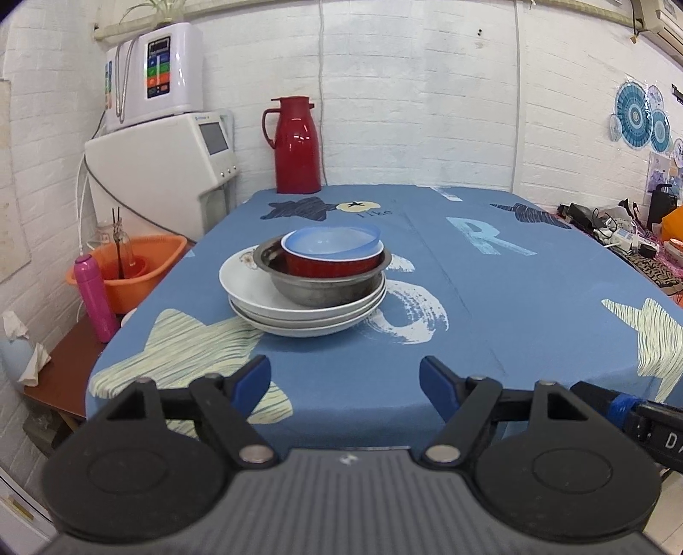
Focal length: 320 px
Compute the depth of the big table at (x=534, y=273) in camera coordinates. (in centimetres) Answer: 44.1 cm
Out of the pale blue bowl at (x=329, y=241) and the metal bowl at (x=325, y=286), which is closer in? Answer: the metal bowl
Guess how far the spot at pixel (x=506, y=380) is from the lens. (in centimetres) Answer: 25.7 cm
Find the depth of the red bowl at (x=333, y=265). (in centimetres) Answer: 30.2 cm
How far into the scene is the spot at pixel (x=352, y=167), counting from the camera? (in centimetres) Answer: 98.8 cm
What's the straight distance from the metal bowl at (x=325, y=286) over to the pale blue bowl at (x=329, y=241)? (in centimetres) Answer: 7.4 cm
